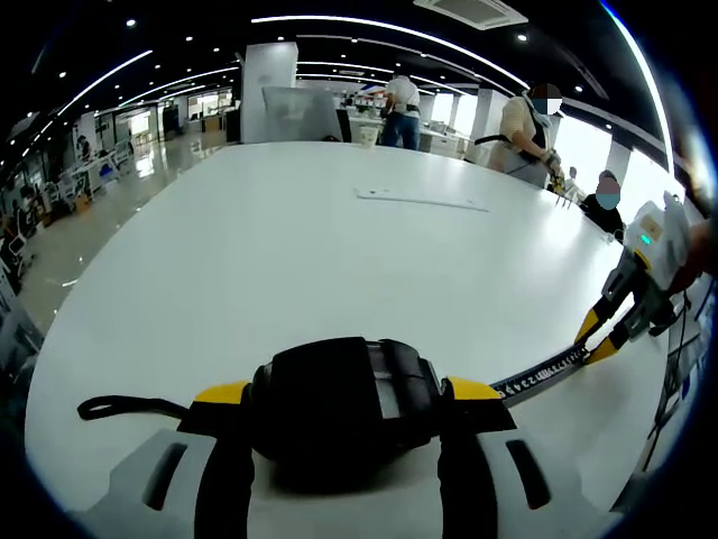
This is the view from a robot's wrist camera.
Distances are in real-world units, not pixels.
measured distance the spot at (264, 370) to the spot at (368, 182): 19in.
depth to the spot at (232, 376): 6in.
distance between the tape measure case at (338, 425) and the spot at (248, 111): 207in.
